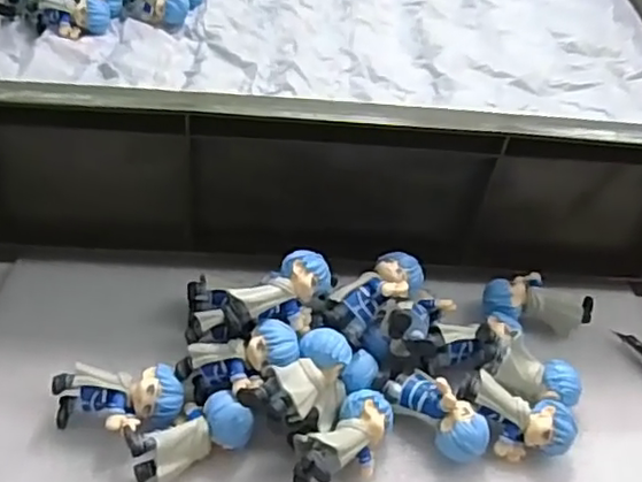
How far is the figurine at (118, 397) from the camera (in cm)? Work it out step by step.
Endpoints: (51, 392), (184, 392)
Physical size ≈ 6.9 cm
Size in the image = 184 - 51 = 133 px
Focal length ≈ 690 px
Distance = focal length · physical size / size in the image = 690 · 6.9 / 133 = 35.8 cm
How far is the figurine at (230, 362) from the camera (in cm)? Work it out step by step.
Endpoints: (177, 377), (298, 337)
Physical size ≈ 6.6 cm
Size in the image = √((298 - 177)² + (377 - 337)²) = 127 px
Distance = focal length · physical size / size in the image = 690 · 6.6 / 127 = 35.9 cm
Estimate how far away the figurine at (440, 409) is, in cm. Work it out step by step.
Endpoints: (400, 375), (482, 457)
Physical size ≈ 6.1 cm
Size in the image = √((482 - 400)² + (457 - 375)²) = 116 px
Distance = focal length · physical size / size in the image = 690 · 6.1 / 116 = 36.3 cm
